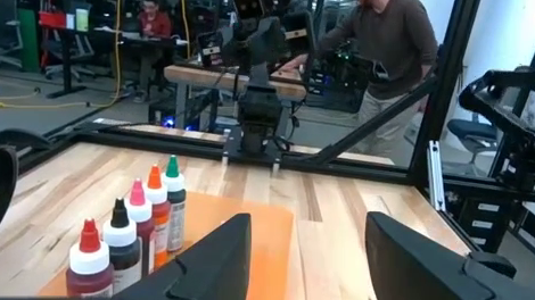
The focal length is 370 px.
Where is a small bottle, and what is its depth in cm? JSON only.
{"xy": [89, 273], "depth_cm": 27.9}
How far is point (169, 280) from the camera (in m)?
0.066
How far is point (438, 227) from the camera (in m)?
0.636
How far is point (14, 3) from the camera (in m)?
4.114
